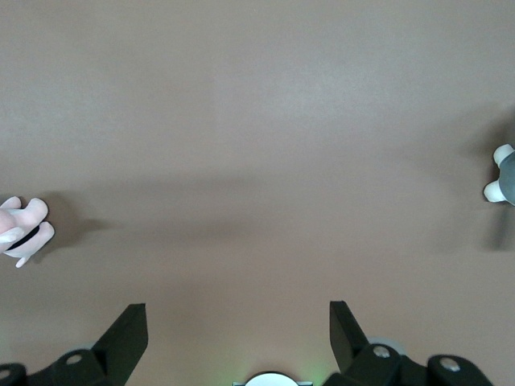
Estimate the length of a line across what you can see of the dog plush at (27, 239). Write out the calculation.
True size ≈ 12.1 cm
Opposite edges: (27, 203), (27, 260)
Size in pixels = 260 - 203 = 57 px
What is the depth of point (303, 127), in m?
0.60
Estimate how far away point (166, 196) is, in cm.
63.5
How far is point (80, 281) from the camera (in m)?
0.68
